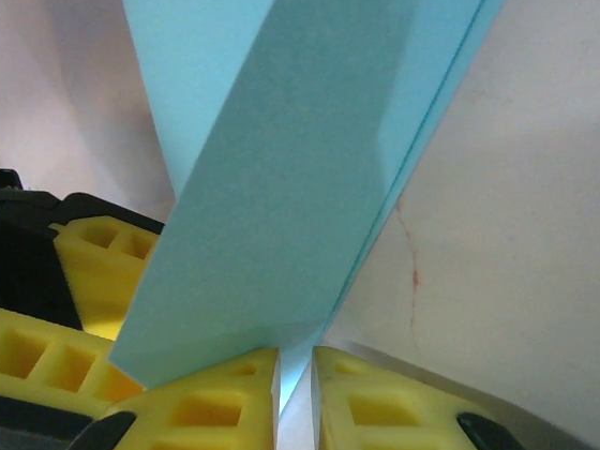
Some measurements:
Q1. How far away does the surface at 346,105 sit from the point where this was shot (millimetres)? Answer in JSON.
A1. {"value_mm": 61}

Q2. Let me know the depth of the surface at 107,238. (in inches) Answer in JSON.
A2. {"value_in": 5.3}

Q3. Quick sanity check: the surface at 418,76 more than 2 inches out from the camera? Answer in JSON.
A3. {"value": true}

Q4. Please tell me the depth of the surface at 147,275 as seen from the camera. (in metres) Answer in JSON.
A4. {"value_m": 0.065}

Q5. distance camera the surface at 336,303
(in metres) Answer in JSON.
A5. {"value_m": 0.099}

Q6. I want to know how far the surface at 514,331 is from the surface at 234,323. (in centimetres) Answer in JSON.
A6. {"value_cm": 4.8}

